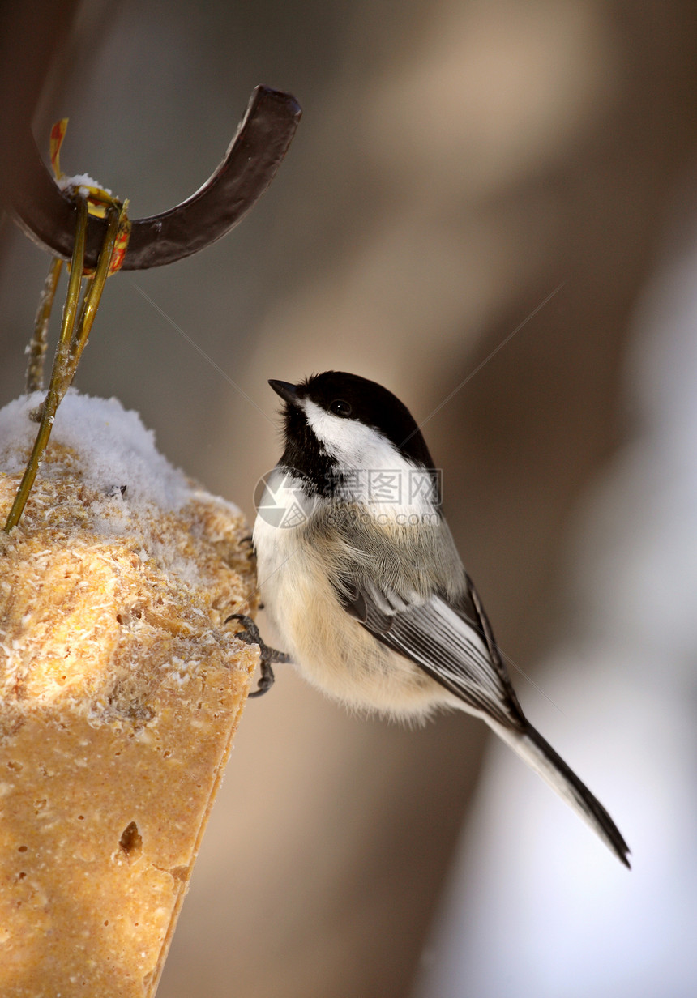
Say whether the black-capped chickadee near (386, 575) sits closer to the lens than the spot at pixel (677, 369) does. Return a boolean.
true
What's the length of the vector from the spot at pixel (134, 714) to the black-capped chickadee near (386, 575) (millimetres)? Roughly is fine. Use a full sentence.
The distance separating the spot at pixel (134, 714) and the black-capped chickadee near (386, 575) is roughly 70 mm.
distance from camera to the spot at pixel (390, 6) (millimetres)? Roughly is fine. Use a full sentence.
From the viewpoint of this photo, the spot at pixel (390, 6) is 187 mm away.
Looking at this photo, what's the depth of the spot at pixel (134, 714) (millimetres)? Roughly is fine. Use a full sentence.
Measured from the camera, the spot at pixel (134, 714) is 106 mm away.
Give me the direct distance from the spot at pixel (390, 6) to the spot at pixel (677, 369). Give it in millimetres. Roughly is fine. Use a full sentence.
From the spot at pixel (390, 6) to the spot at pixel (677, 369) it is 135 mm.
